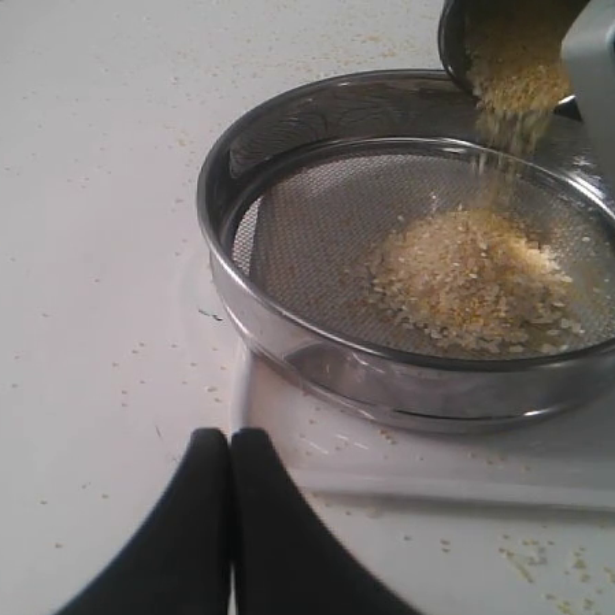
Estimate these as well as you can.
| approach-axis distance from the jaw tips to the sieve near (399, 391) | 11.5 centimeters |
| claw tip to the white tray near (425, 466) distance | 16.2 centimeters |
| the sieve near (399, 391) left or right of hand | Right |
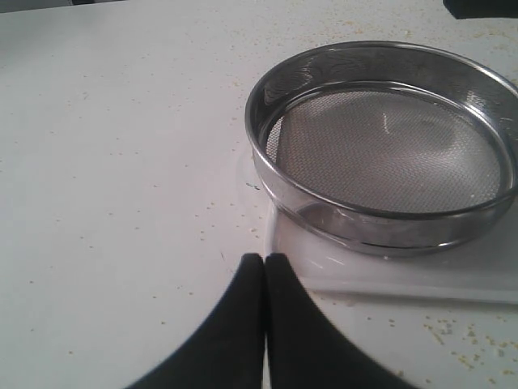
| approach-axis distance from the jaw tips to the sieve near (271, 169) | 14.5 centimeters |
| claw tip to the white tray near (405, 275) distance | 16.9 centimeters |
